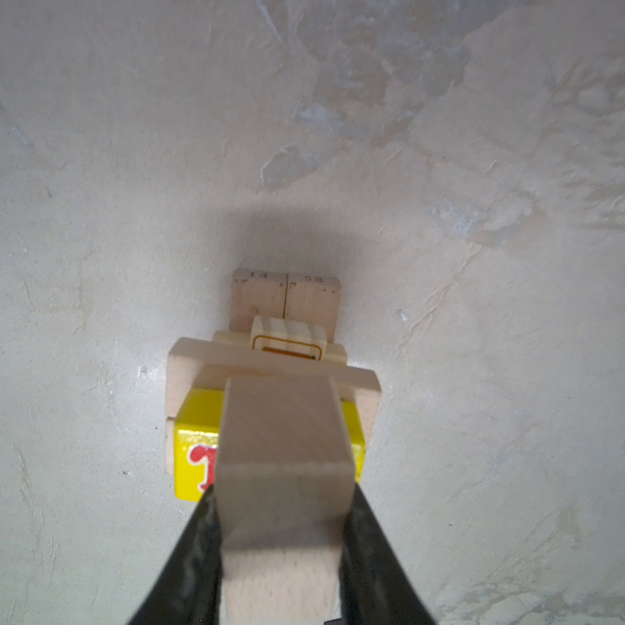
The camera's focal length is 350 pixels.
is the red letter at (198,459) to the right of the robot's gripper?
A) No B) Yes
A
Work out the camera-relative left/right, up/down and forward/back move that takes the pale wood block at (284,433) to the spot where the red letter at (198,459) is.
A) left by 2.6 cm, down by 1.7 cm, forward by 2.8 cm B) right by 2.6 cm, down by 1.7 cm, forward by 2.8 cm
A
